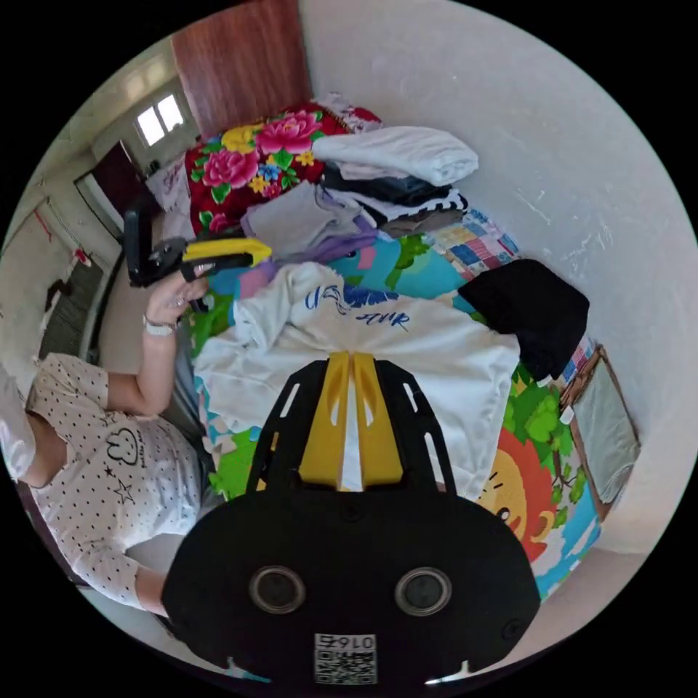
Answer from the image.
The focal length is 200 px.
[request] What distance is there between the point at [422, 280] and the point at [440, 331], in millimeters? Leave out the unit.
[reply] 173
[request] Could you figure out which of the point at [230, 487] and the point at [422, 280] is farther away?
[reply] point at [422, 280]
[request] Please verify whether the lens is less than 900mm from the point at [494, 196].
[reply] yes
